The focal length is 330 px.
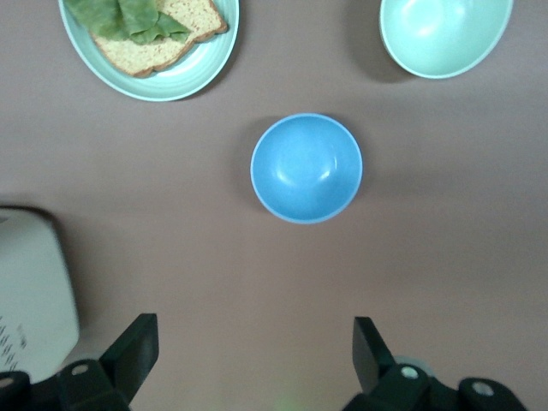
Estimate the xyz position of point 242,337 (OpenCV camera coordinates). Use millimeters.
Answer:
(-57, 214, 551)

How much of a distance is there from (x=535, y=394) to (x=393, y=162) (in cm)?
52.0

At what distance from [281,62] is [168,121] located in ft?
0.539

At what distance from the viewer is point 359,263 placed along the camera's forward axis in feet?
1.659

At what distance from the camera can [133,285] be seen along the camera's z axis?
517mm

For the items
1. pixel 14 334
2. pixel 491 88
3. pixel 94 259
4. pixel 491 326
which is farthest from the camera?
pixel 491 326

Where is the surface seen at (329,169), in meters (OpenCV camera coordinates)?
(0.070, -0.053, 0.441)

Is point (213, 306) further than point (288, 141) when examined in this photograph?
Yes

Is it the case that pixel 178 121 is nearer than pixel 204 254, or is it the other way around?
pixel 178 121

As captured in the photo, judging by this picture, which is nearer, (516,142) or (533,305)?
(516,142)

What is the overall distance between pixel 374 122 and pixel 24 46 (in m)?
0.446

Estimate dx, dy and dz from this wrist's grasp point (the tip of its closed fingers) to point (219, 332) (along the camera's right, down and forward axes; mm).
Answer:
(-84, 142, 383)

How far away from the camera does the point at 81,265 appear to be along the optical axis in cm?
50.4

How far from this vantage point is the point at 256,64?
0.412 m

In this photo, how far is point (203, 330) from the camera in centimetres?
54.6

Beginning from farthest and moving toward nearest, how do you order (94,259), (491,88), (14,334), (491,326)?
(491,326) > (94,259) > (491,88) > (14,334)

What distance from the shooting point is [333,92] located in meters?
0.424

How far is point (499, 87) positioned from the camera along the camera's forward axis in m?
0.421

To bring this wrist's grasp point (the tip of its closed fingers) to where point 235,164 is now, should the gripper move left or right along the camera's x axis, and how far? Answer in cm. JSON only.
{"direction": "left", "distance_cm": 4.7}

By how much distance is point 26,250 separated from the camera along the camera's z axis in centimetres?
41.6

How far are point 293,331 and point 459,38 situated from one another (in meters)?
0.471

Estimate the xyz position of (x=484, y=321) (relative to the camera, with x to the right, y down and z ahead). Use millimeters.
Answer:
(342, 185, 542)

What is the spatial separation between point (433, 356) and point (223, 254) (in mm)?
401

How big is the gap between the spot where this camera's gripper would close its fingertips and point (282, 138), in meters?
0.297

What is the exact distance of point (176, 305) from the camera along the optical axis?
529mm

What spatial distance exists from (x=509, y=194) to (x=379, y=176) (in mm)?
191

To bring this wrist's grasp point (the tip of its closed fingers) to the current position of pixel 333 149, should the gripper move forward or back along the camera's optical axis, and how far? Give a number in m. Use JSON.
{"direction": "forward", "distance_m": 0.259}
